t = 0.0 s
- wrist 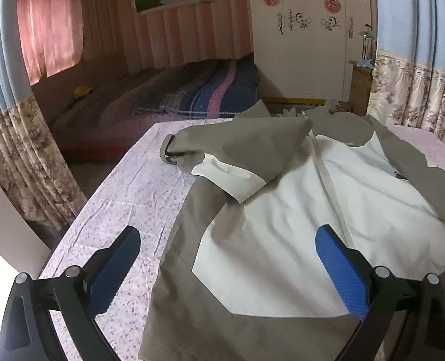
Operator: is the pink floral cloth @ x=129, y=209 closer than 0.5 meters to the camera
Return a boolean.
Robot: True
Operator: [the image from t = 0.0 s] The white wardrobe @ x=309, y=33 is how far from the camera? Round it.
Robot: 2.0 meters.
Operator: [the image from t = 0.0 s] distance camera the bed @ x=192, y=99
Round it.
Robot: 1.4 meters.
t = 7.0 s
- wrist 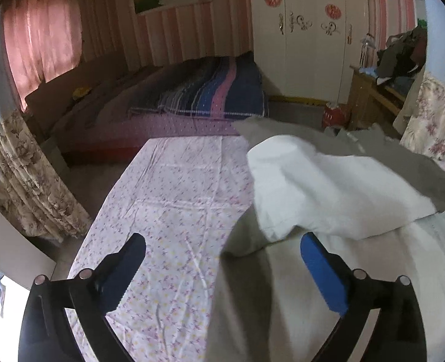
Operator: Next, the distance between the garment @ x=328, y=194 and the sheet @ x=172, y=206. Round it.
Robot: 0.2 meters.
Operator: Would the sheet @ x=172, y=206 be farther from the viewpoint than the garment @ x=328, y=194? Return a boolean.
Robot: True
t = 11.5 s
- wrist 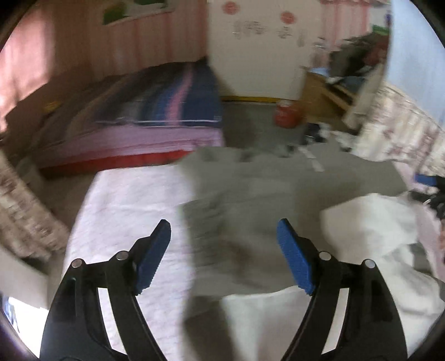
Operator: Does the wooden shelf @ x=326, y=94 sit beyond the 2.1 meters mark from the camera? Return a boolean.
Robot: False
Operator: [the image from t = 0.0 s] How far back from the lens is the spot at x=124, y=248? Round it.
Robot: 0.1 meters.
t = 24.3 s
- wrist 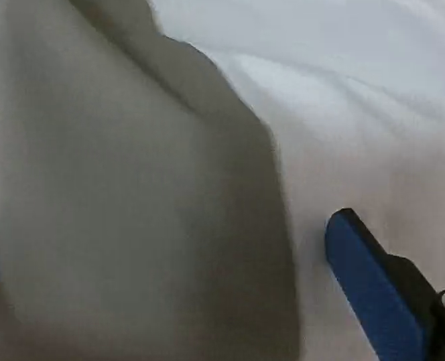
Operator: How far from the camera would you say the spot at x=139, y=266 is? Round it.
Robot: 0.1 meters.
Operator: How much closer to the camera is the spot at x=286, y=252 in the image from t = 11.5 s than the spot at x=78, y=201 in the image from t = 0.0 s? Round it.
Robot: 1.1 meters.
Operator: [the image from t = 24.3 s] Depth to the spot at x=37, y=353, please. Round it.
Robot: 0.1 meters.
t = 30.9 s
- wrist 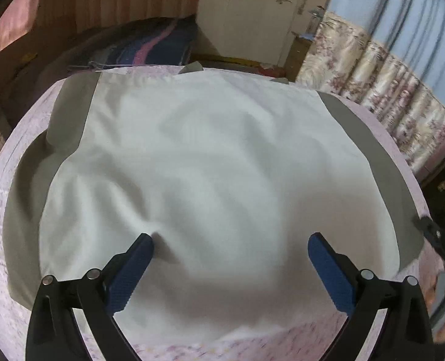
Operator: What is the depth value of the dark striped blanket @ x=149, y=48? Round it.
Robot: 1.0 meters.
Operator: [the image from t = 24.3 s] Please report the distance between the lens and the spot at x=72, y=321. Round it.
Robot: 0.1 meters.
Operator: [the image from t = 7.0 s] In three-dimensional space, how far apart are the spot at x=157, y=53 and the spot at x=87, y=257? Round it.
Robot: 3.3 meters.
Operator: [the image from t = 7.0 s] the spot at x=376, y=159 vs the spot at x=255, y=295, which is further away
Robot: The spot at x=376, y=159.
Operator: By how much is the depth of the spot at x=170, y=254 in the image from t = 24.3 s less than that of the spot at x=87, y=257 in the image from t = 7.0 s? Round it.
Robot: 0.1 meters.
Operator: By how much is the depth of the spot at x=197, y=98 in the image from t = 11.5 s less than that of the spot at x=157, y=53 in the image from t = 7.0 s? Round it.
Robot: 1.4 meters.
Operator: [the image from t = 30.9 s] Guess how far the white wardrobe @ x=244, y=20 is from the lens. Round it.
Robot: 1.7 meters.
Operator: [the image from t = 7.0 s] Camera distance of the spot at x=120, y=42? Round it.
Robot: 2.3 meters.
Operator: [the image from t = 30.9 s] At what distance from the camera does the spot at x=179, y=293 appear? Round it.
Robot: 0.1 meters.
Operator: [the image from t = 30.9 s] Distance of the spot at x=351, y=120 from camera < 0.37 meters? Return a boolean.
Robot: True
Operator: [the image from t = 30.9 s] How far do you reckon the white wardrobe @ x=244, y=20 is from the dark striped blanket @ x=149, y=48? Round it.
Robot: 1.5 meters.
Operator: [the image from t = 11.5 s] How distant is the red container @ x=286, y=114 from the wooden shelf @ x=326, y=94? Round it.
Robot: 0.5 meters.
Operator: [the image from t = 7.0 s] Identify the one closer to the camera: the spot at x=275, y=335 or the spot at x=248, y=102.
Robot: The spot at x=275, y=335.
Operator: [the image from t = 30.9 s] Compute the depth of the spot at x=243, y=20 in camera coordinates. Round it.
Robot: 1.7 meters.
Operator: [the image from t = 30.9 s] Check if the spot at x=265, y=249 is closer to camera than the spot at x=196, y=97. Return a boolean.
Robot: True
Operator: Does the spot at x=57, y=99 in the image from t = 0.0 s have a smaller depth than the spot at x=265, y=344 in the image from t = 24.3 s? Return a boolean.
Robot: False
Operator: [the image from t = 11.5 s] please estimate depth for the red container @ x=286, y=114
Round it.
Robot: 1.7 meters.
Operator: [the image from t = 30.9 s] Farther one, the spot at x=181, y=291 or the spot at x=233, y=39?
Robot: The spot at x=233, y=39.
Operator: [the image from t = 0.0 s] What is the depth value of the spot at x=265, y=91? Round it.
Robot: 2.6 meters.
